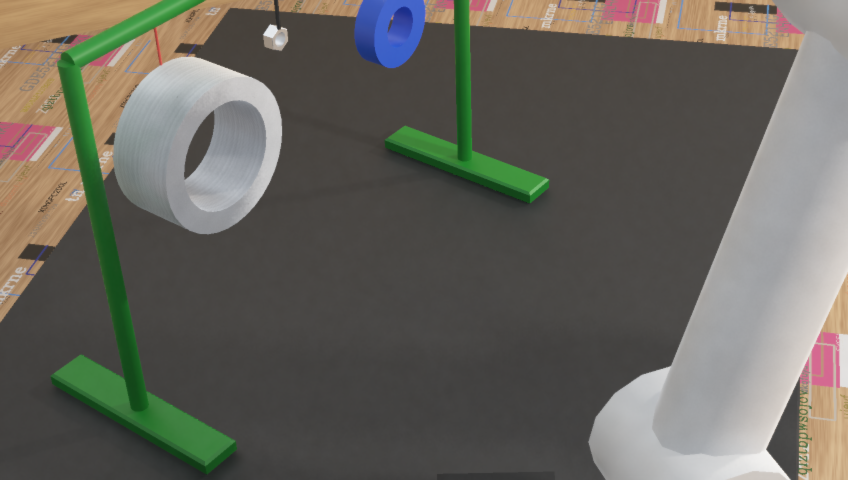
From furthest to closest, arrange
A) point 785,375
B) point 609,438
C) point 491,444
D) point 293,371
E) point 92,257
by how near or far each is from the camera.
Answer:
point 92,257 > point 293,371 > point 491,444 > point 609,438 > point 785,375

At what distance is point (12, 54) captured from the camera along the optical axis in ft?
9.76

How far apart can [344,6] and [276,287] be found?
2.05 metres

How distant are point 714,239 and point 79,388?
20.54 inches

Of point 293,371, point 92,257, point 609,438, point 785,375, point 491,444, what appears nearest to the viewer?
point 785,375

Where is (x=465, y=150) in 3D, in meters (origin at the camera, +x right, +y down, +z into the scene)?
(0.037, -0.079, 1.239)

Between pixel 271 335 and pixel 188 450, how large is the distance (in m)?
0.14

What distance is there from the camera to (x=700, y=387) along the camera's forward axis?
73.7 centimetres

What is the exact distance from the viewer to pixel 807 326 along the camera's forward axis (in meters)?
0.71

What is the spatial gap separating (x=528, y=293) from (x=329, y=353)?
0.551 ft

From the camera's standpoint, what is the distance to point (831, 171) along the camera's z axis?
2.175 ft

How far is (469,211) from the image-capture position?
1204mm

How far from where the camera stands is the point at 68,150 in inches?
104.55

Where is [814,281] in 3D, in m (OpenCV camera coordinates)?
(0.193, 0.021, 0.693)

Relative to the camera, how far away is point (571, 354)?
104.8cm

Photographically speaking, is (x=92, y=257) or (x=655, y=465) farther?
(x=92, y=257)

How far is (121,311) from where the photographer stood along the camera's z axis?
944 millimetres

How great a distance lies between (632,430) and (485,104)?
616 millimetres

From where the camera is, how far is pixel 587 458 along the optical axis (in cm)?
96.0

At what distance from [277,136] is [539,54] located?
538 mm

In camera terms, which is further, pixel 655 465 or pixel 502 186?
pixel 502 186

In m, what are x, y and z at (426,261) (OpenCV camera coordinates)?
(0.002, 0.018, 1.148)
